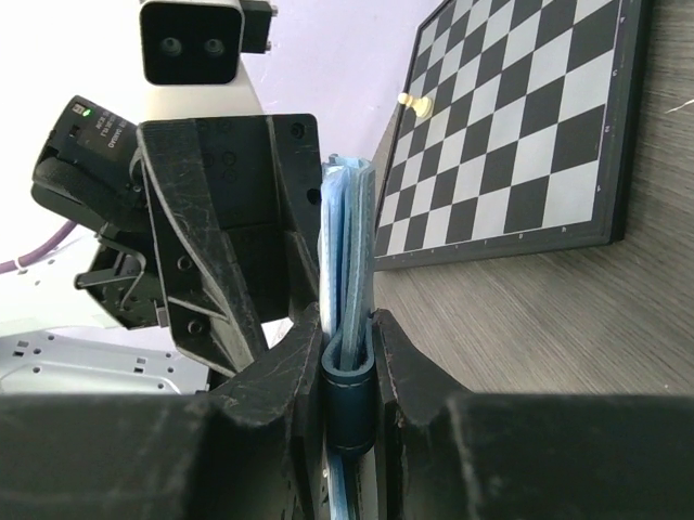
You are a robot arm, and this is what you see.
Q: Please determine how far apart point (660, 155) and point (348, 168) are. (in cm) A rough figure will do. Digits only.
A: 22
Q: Which one's further back, point (449, 367) or point (621, 193)?
A: point (449, 367)
Q: Say whether point (477, 320) is located less than 20 centimeters from the camera that shot this. (Y/N)
A: N
Q: distance point (477, 320) and point (449, 367)
(in cm) A rough figure will do. Digits only.
A: 5
Q: Measure point (299, 186) to point (621, 193), straight line. (in cm) A rough figure will do. Digits only.
A: 17
Q: depth from camera for point (660, 155)
(in cm) A rough figure will do. Digits only.
A: 24
Q: Which lies at a shorter distance from the camera: point (547, 477) or point (299, 186)?
A: point (547, 477)
